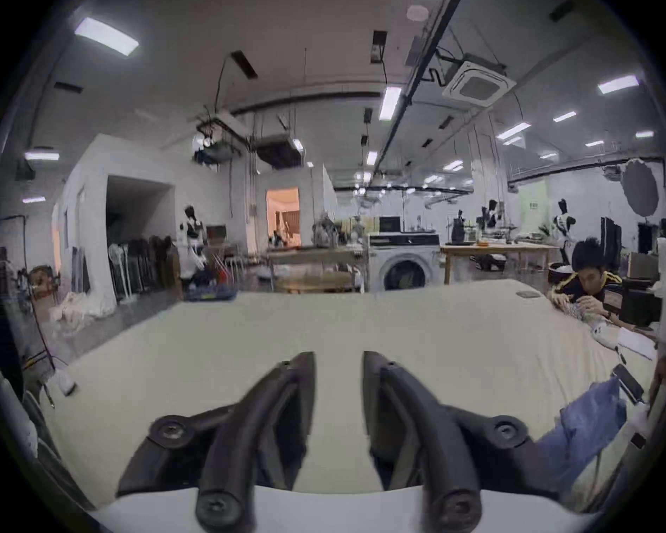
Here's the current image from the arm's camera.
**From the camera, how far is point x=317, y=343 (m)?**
about 0.57 m

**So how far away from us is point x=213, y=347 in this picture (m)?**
about 0.51 m

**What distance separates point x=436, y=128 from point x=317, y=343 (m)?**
about 9.60 m

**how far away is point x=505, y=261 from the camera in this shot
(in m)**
about 3.37 m

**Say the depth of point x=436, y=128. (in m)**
about 6.48 m

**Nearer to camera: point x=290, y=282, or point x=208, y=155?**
point x=290, y=282

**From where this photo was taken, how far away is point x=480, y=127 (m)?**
about 4.56 m

